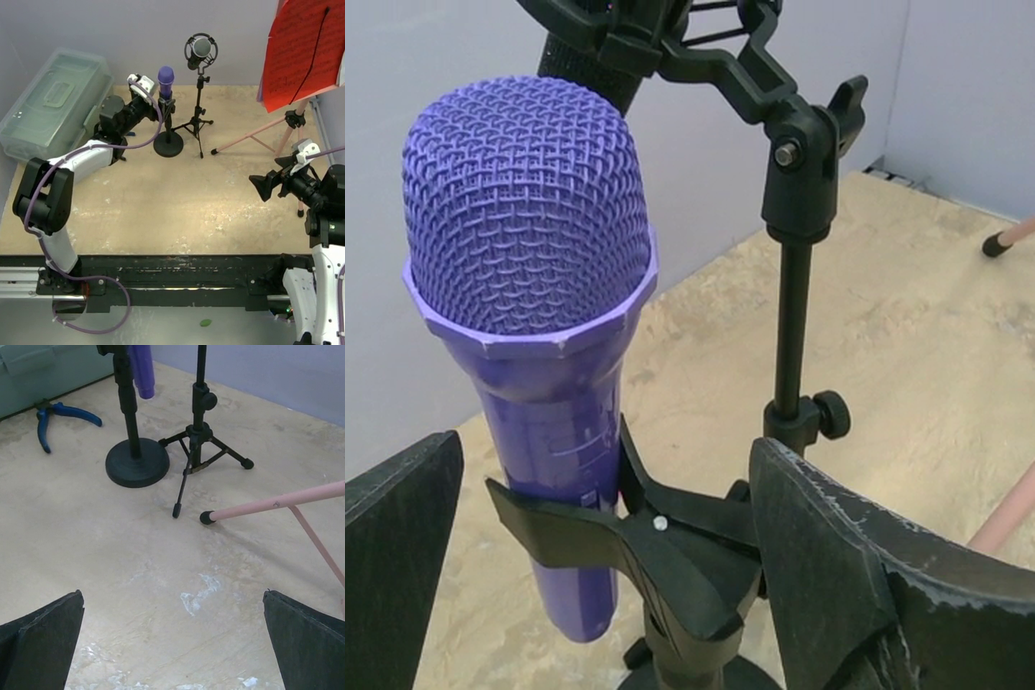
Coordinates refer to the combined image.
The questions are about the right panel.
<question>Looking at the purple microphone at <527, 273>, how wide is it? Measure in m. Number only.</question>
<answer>0.047</answer>
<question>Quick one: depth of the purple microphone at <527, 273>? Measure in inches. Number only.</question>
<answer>4.4</answer>
